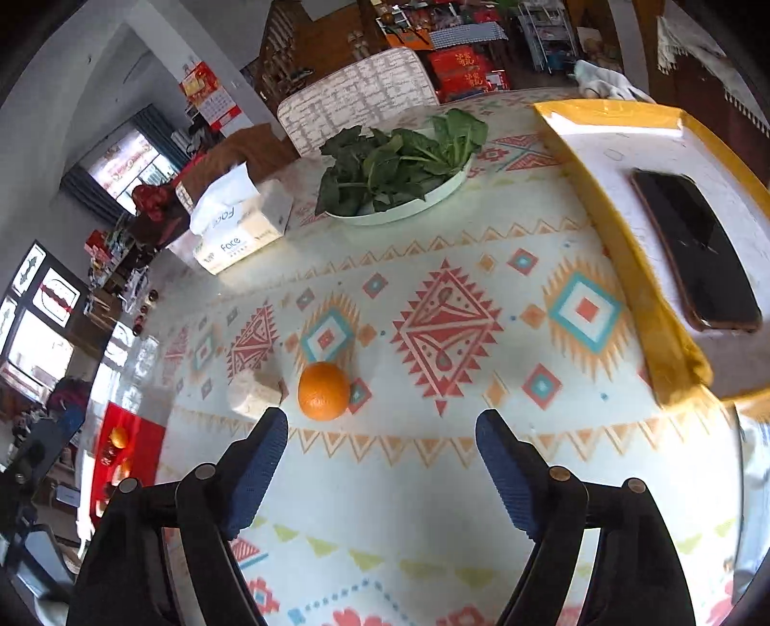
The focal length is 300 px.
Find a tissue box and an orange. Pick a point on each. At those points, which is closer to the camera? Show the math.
Tissue box: pixel (241, 229), depth ≈ 32.5 cm
Orange: pixel (325, 387), depth ≈ 16.6 cm
Comparison: 16.6 < 32.5
Answer: orange
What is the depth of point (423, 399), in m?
0.169
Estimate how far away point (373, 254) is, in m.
0.253
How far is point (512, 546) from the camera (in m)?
0.106
